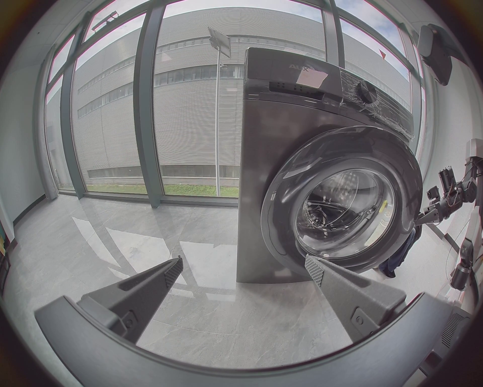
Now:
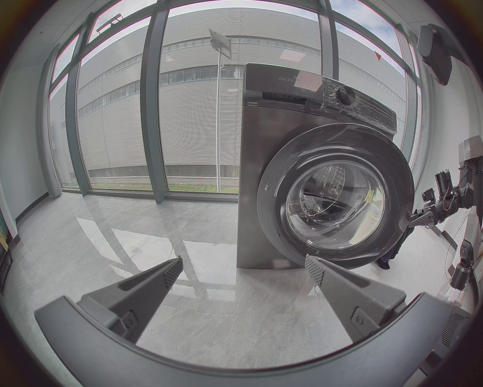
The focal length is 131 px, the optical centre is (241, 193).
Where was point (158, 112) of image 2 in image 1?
[152, 113]
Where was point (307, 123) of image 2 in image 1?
[323, 123]
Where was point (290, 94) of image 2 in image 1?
[303, 86]
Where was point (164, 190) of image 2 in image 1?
[159, 194]
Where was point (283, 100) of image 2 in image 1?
[294, 93]
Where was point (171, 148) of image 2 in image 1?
[169, 149]
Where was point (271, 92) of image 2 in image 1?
[280, 82]
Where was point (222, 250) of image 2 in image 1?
[220, 260]
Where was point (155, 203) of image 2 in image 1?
[151, 208]
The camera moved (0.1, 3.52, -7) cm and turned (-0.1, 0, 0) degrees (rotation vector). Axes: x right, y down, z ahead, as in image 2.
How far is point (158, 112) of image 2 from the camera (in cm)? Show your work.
In image 1: (152, 113)
Lens distortion: too large to triangulate
Depth: about 92.1 cm
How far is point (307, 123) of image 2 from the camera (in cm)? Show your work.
In image 1: (323, 123)
Lens distortion: too large to triangulate
Depth: about 31.1 cm
